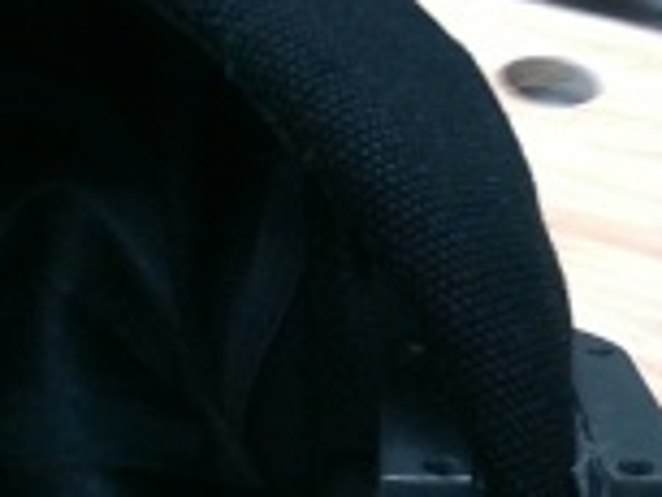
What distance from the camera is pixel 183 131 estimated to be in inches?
7.28

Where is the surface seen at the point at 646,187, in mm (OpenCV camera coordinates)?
(134, -25, 390)

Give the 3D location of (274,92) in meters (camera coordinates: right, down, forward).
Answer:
(-0.005, -0.013, 0.084)

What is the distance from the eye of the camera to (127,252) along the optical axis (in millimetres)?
187

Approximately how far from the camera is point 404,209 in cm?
8.1

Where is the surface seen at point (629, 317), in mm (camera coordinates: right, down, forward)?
(107, 25, 327)

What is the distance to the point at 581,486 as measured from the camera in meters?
0.081

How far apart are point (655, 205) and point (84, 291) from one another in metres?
0.267

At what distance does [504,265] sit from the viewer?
82 millimetres

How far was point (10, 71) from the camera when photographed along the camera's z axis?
0.595 feet

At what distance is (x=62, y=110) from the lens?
185 millimetres

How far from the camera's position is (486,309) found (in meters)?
0.081

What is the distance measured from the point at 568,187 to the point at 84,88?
0.822 feet

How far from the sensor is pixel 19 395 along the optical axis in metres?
0.183
